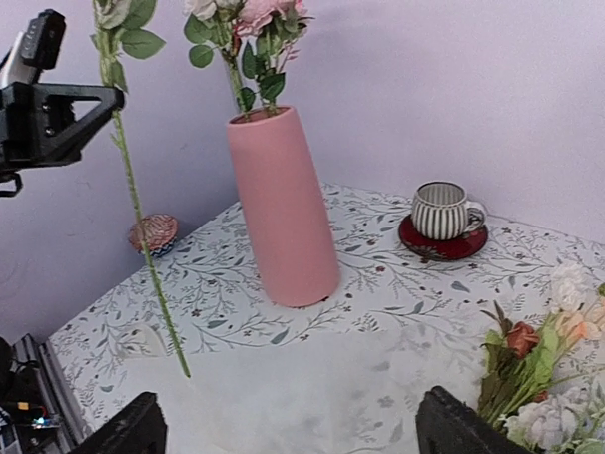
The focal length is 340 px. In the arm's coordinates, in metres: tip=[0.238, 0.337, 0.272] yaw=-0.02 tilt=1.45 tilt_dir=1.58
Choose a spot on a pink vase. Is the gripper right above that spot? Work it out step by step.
Pink vase: pixel (278, 182)
Going straight down, the gripper lands: below the image
Gap right in the image: about -0.024 m
Gap up in the image: about 0.313 m
Image right, in the arm's axes = (cos(yaw), sin(yaw)) = (cos(-0.02), sin(-0.02)) = (1.000, -0.020)
Image up, in the arm's axes = (-sin(yaw), cos(yaw)) = (0.020, 1.000)
Move = gap right * image right + gap up * image up = -0.024 * (1.000, -0.020) + 0.313 * (0.020, 1.000) = (-0.018, 0.313) m
Target = tip + move = (0.238, 0.337) + (-0.018, 0.313) = (0.220, 0.650) m
Distance to move = sqrt((-0.018)^2 + 0.313^2) = 0.314 m
Lined up (within 0.02 m)? 0.314 >= 0.02, so no
